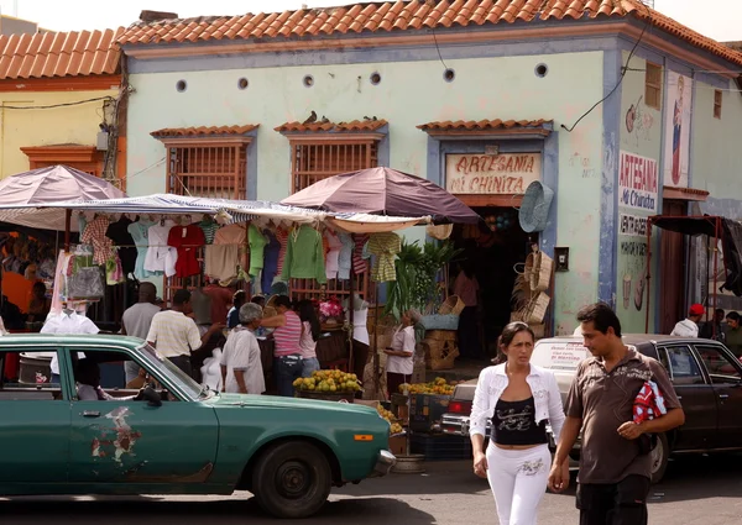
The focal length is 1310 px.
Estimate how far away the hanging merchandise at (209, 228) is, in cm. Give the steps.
Endpoints: (203, 218), (212, 242)
Physical size: about 33.8 cm
Size in pixels = sqrt((212 - 203)^2 + (242 - 218)^2) = 26 px
Distance = focal length * physical size / size in pixels = 1310 * 33.8 / 26 = 1703.0 cm
